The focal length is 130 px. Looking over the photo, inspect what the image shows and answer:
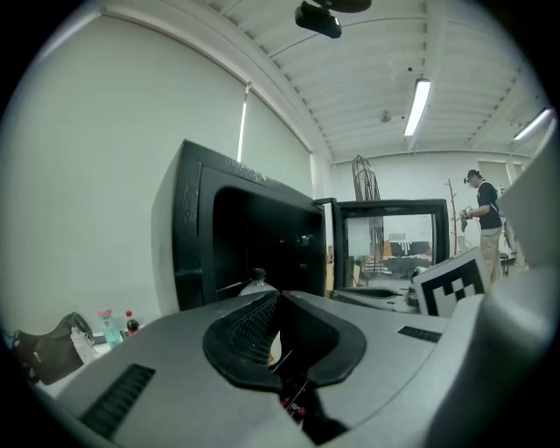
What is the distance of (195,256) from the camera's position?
96 millimetres

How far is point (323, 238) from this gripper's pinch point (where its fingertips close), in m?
0.296

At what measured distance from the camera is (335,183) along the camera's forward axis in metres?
3.212

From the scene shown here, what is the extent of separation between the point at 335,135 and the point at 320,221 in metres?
2.966

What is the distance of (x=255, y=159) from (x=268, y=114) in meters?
0.804

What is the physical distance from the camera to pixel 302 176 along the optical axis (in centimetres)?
215.4

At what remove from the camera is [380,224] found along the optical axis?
33.9 cm

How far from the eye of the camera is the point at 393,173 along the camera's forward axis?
251.2 centimetres

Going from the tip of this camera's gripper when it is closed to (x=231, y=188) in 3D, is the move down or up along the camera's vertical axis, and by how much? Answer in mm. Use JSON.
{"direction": "up", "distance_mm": 92}

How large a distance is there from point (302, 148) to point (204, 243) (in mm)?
2617

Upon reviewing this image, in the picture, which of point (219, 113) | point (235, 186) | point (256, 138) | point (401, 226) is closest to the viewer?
point (235, 186)

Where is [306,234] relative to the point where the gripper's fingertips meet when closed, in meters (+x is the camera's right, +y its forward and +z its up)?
(0.067, 0.275, 0.024)

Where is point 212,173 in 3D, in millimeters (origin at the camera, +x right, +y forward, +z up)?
(-66, 114, 48)

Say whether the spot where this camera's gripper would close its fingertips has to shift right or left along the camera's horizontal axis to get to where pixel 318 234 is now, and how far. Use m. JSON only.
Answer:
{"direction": "right", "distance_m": 0.103}

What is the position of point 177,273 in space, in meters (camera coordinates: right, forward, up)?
(-0.080, 0.083, -0.038)

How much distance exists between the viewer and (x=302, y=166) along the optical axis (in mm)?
2173

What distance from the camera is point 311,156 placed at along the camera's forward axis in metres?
2.570

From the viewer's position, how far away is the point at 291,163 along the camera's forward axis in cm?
184.5

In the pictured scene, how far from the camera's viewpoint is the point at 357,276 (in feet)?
1.176

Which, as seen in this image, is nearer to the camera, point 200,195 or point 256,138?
point 200,195

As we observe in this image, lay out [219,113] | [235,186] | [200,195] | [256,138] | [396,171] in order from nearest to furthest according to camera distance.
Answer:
1. [200,195]
2. [235,186]
3. [219,113]
4. [256,138]
5. [396,171]

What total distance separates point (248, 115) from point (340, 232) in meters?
1.491

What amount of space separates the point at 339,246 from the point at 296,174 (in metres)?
1.810

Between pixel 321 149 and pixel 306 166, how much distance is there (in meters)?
0.695

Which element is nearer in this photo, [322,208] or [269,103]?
[322,208]

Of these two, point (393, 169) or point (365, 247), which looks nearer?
point (365, 247)

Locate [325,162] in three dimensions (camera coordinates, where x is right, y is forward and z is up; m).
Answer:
(1.035, 2.809, 1.435)
